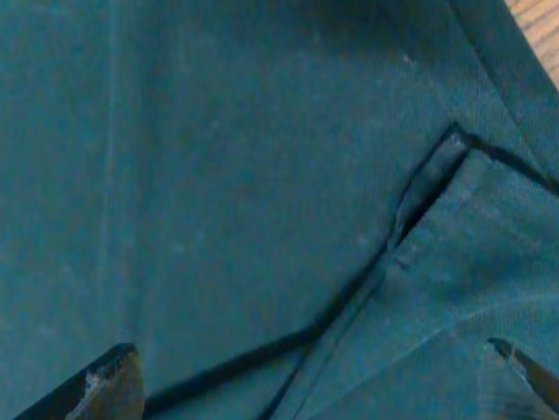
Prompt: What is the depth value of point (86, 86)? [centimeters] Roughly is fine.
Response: Roughly 22 centimeters.

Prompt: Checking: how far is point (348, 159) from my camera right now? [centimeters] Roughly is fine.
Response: Roughly 20 centimeters.

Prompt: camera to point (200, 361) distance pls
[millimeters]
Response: Roughly 231 millimeters.

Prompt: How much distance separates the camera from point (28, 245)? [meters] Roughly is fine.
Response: Roughly 0.24 meters.

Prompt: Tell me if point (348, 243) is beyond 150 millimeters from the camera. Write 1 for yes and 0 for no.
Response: 1

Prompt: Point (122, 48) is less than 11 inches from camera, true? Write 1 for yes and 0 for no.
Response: 1

